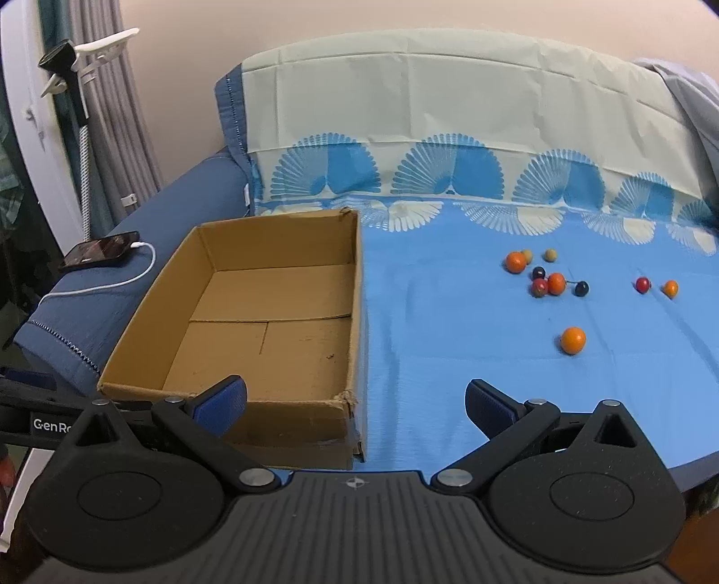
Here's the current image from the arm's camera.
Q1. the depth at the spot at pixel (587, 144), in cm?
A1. 62 centimeters or so.

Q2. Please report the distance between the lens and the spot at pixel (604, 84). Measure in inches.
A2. Roughly 21 inches.

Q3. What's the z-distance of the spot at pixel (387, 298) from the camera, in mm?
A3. It's about 551 millimeters away.

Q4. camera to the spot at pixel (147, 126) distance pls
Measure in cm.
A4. 91 centimeters, roughly.

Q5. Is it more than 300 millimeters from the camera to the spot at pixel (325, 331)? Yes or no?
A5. yes

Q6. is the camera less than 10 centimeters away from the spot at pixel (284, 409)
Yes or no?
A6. no

